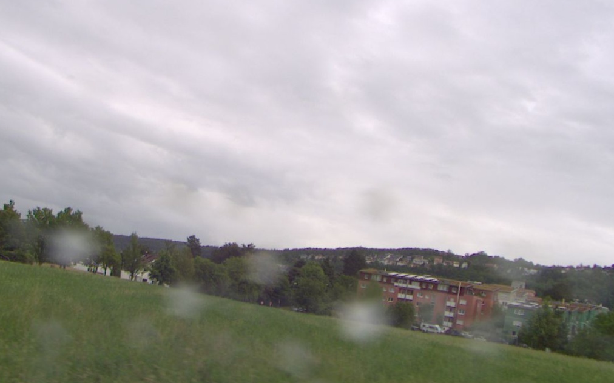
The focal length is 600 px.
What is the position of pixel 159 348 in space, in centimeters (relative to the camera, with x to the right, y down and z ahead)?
(-193, 198, 751)

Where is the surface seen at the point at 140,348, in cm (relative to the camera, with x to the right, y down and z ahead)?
(-210, 190, 719)

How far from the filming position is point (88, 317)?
9944mm

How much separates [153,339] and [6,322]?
2378 millimetres

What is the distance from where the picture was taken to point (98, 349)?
7.22 metres

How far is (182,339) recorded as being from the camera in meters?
9.27

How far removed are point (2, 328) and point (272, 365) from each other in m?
3.85

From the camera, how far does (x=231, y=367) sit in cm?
671

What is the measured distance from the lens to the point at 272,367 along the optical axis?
26.4 feet

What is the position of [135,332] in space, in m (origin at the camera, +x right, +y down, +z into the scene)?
(-2.90, 2.28, 9.66)

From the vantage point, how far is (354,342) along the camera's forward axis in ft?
59.7

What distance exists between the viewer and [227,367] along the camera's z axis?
686 centimetres

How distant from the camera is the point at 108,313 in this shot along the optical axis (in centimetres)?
1121

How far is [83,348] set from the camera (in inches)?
288

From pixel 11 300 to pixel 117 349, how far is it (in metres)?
4.44

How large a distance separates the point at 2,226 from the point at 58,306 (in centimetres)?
7215

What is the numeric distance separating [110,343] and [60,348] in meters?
0.90
